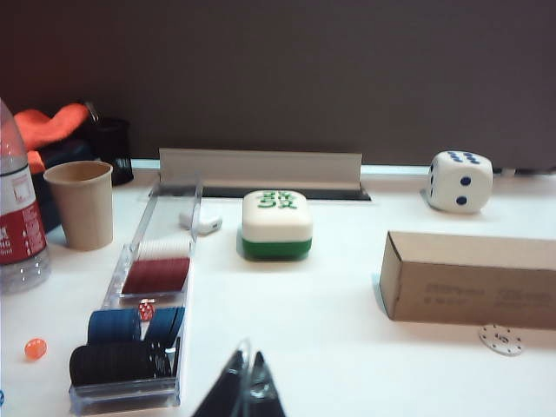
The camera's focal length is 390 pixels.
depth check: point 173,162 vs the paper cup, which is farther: point 173,162
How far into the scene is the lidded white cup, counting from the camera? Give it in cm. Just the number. no lidded white cup in this image
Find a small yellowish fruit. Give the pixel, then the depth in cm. small yellowish fruit not visible
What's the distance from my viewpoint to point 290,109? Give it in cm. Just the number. 71.9
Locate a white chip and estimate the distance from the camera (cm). 501,340, 37.0 centimeters
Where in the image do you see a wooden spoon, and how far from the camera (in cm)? no wooden spoon in this image
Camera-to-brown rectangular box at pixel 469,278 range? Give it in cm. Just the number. 37.1
